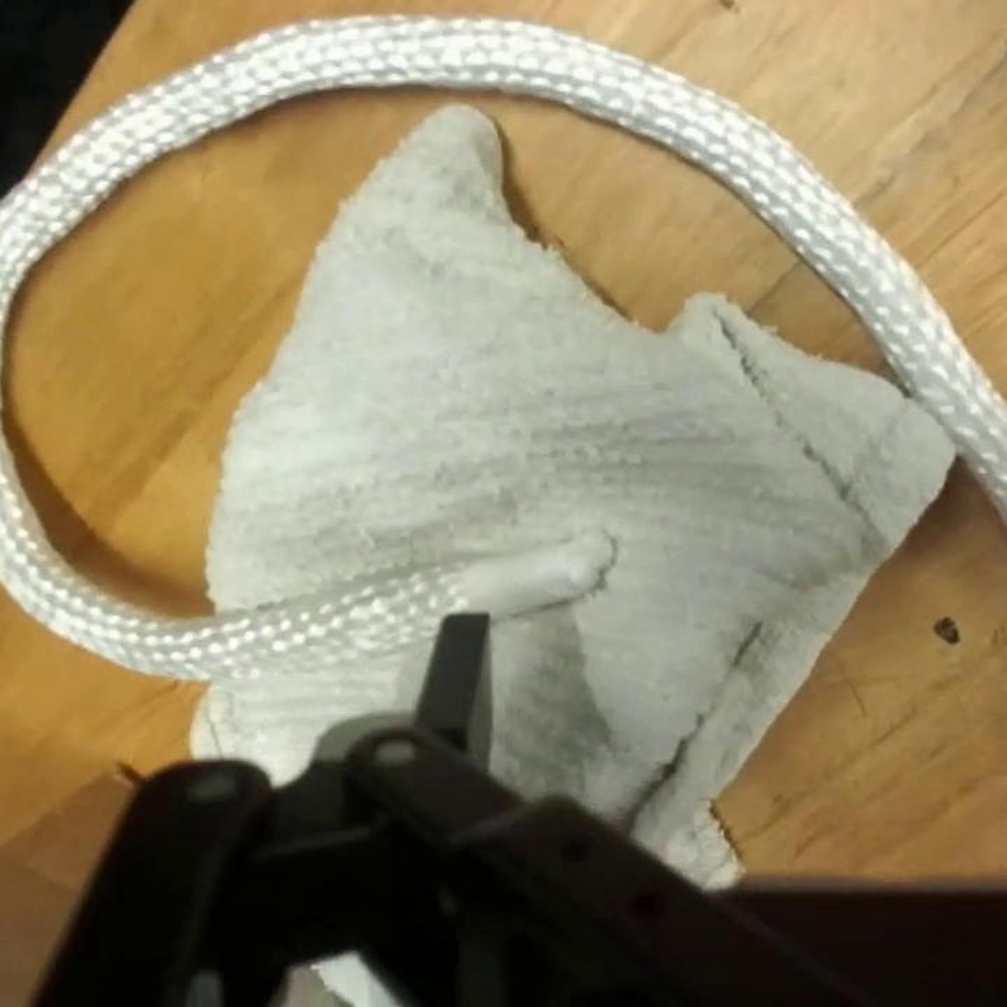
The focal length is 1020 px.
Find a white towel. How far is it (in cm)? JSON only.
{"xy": [516, 449], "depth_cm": 18.1}
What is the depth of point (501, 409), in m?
0.178
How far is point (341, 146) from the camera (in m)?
0.222
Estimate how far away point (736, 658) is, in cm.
19.2
